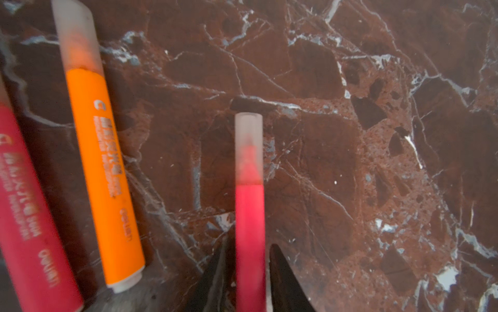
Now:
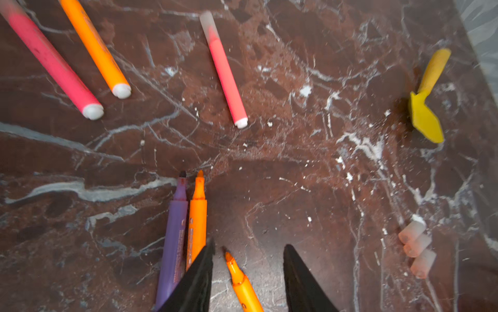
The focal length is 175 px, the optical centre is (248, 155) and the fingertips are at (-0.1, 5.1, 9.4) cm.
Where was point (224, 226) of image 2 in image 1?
out of view
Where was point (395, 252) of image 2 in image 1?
out of view
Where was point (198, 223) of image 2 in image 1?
out of view
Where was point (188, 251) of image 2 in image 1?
out of view
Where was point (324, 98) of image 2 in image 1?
[475, 297]
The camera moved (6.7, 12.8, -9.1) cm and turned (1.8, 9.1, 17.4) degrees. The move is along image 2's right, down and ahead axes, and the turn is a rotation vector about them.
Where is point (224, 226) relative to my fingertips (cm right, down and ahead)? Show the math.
Match in image 1: out of view, so can't triangulate
Estimated depth ≈ 17.2 cm
Right of the camera ≈ -2.3 cm
Down from the camera ≈ 6.5 cm
Offset = (right, down, depth) − fingertips = (-2.3, 6.5, 17.2) − (-0.1, 5.1, 9.4) = (-2.2, 1.4, 7.8) cm
Between the fingers? no
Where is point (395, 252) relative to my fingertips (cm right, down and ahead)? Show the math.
Match in image 1: out of view, so can't triangulate
Estimated depth ≈ 23.1 cm
Right of the camera ≈ 19.5 cm
Down from the camera ≈ 12.0 cm
Offset = (right, down, depth) − fingertips = (19.5, 12.0, 23.1) − (-0.1, 5.1, 9.4) = (19.6, 6.9, 13.7) cm
Between the fingers? no
